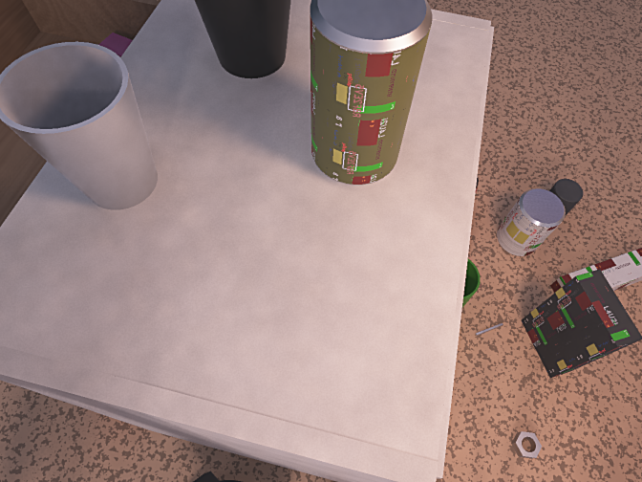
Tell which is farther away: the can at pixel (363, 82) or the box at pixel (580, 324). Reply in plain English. Comparing the can at pixel (363, 82) with the box at pixel (580, 324), the object at greater depth is the box.
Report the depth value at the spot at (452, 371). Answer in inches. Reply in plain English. The distance between the lens and the spot at (452, 371) is 10 inches.
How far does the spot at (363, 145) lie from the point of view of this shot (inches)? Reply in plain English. The spot at (363, 145) appears at a camera distance of 11 inches.
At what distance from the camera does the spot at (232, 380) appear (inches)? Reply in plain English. The picture puts the spot at (232, 380) at a depth of 10 inches.
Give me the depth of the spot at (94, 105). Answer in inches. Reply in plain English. The distance between the lens and the spot at (94, 105) is 12 inches.
